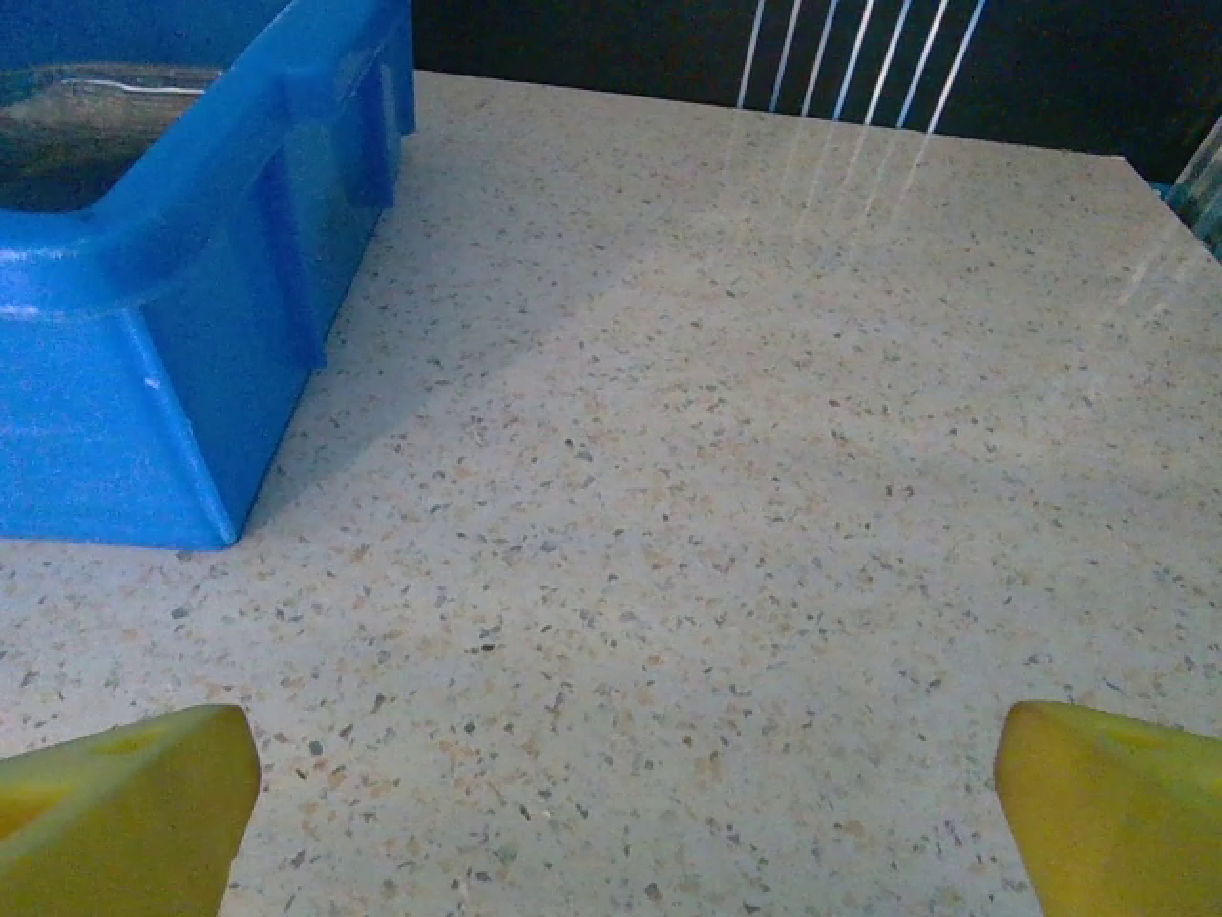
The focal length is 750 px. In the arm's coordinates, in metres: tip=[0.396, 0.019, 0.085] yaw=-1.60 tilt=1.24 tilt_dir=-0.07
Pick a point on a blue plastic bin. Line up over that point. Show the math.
Blue plastic bin: at (167, 310)
Where the gripper would land: (580, 907)
Offset right in the image ~ -0.083 m
Offset up in the image ~ 0.072 m
Image right, in the arm's axes = (cos(yaw), sin(yaw)) = (cos(-1.60), sin(-1.60)) = (-0.029, -1.000)
Image up, in the arm's axes = (-sin(yaw), cos(yaw)) = (1.000, -0.029)
Move = offset right * image right + offset up * image up = -0.083 * (-0.029, -1.000) + 0.072 * (1.000, -0.029) = (0.074, 0.081) m
New position = tip + move = (0.396, 0.019) + (0.074, 0.081) = (0.470, 0.100) m
Distance to move = sqrt(0.074**2 + 0.081**2) = 0.110 m
Lined up before the move (within 0.02 m)? 0.110 >= 0.02, so no
